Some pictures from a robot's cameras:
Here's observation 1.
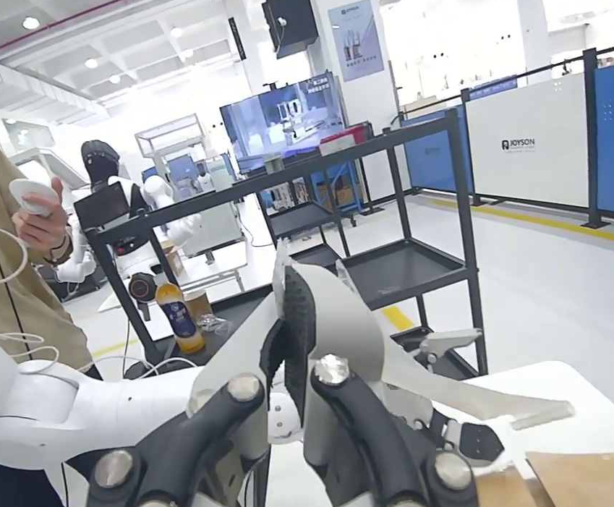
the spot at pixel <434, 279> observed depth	79 cm.
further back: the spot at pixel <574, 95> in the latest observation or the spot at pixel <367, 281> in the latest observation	The spot at pixel <574, 95> in the latest observation.
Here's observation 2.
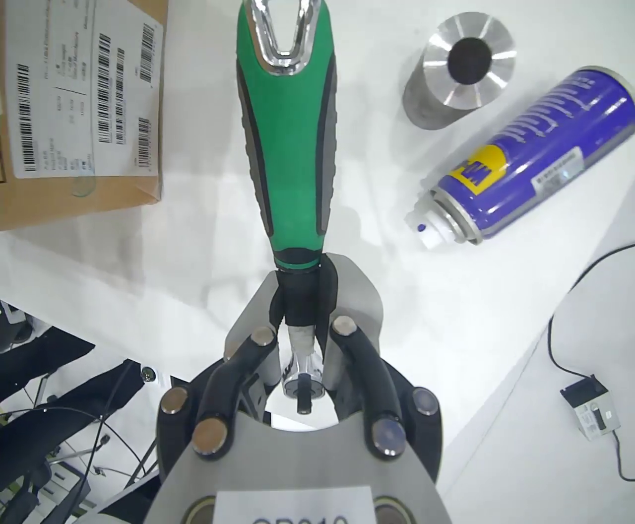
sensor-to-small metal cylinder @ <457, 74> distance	10 cm.
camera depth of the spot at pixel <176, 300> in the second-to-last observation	79 cm.
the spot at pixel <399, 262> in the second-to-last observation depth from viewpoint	94 cm.
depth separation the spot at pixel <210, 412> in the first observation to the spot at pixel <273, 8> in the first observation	360 cm.
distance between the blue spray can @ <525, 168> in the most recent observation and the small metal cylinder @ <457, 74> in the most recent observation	6 cm.
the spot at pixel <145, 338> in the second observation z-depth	27 cm.
